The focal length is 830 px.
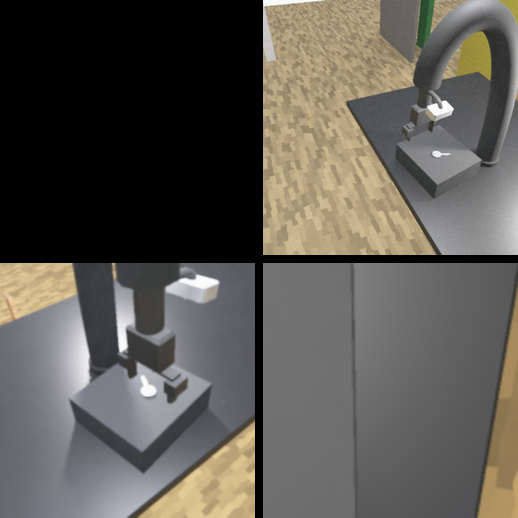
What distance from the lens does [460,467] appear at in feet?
0.975

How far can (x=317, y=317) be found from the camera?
0.685 ft

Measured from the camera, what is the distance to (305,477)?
21.6cm

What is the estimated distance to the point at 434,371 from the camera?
28.9 centimetres

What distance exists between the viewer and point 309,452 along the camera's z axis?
21.5cm

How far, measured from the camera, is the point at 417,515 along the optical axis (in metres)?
0.298

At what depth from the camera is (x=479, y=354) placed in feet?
0.954

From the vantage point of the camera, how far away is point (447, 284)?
285mm

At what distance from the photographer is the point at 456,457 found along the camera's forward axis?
11.66 inches
